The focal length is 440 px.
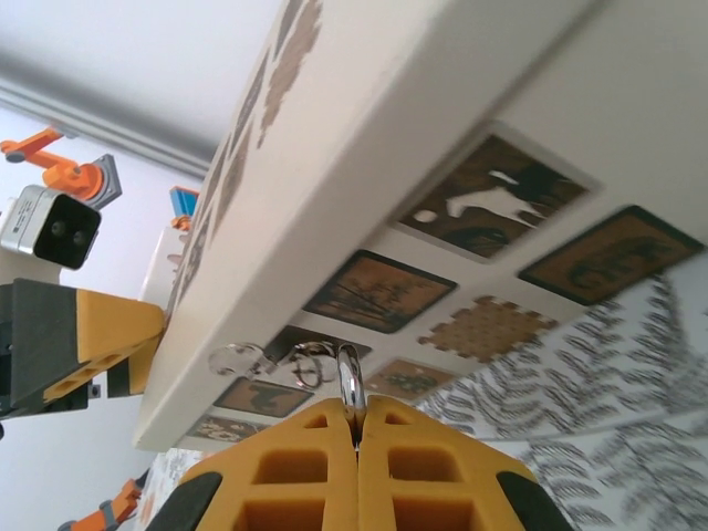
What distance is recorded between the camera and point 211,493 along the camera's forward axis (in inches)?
2.35

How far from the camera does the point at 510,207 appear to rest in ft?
0.26

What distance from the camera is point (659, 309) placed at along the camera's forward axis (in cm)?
9.9

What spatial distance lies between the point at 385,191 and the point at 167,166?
86.7 cm

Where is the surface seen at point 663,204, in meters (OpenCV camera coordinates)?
(0.058, -0.011, 0.081)

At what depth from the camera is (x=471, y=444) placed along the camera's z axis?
72mm

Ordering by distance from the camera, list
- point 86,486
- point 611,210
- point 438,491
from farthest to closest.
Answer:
point 86,486, point 611,210, point 438,491

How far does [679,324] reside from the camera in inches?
3.70

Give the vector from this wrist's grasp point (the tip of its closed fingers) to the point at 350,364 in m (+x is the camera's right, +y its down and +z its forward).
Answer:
(-0.002, -0.012, 0.002)

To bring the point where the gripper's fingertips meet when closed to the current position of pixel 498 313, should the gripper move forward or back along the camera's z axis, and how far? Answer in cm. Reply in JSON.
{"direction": "forward", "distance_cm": 1.8}

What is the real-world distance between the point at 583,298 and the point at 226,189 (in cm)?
12.6

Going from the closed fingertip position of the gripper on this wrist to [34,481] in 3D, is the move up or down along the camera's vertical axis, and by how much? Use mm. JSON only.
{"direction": "down", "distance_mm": 289}

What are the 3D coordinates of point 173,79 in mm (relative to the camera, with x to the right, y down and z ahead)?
(-284, -289, 675)

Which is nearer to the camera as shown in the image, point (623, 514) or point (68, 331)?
point (623, 514)

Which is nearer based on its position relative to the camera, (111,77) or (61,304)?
(61,304)

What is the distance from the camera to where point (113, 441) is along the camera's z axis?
70.3 cm

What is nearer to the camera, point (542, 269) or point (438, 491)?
point (438, 491)

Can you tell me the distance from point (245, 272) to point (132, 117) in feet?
2.79

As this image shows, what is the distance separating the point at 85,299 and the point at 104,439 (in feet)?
2.05

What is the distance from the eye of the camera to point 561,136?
67 millimetres

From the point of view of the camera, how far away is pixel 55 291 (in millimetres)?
206

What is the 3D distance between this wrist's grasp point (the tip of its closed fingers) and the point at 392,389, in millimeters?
59

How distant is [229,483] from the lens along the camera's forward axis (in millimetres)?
62

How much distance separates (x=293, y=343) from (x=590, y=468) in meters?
0.08

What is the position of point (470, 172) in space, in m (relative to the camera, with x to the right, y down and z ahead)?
(0.019, -0.015, 0.072)

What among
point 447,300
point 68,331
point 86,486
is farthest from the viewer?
point 86,486

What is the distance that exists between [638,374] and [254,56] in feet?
2.05
